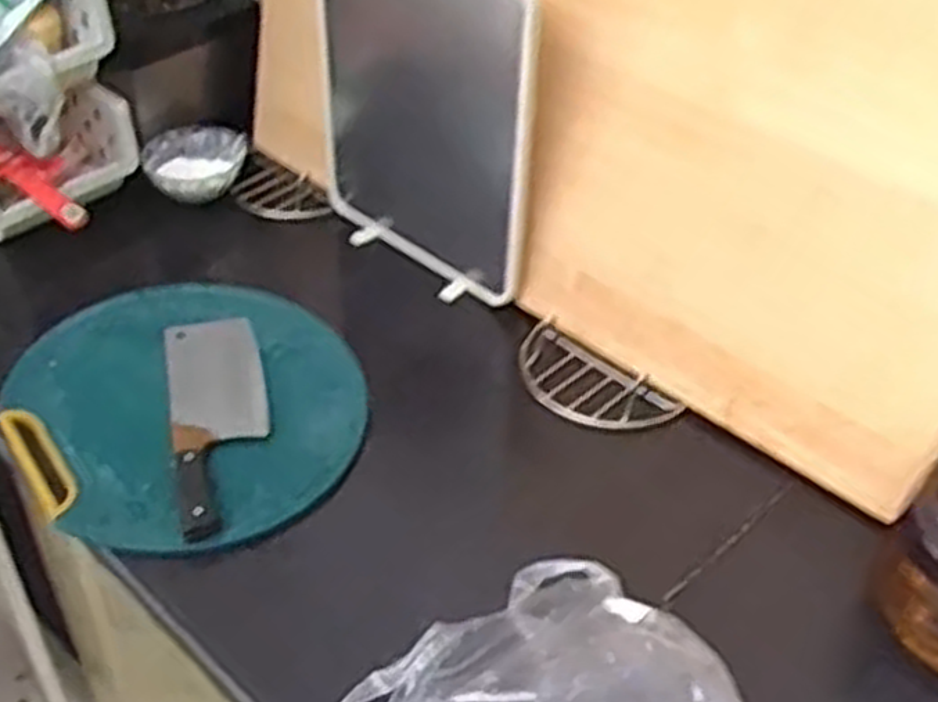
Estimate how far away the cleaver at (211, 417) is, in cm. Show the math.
Edges: (195, 322), (217, 533)
True size ≈ 19.7 cm
Size in pixels = √((217 − 195)² + (533 − 322)²) = 212 px
Focal length ≈ 1090 px
Depth = focal length × true size / size in pixels = 1090 × 19.7 / 212 = 101.3 cm
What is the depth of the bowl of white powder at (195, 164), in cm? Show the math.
Edges: (141, 155), (247, 155)
True size ≈ 12.8 cm
Size in pixels = 247 − 141 = 106 px
Depth = focal length × true size / size in pixels = 1090 × 12.8 / 106 = 131.6 cm
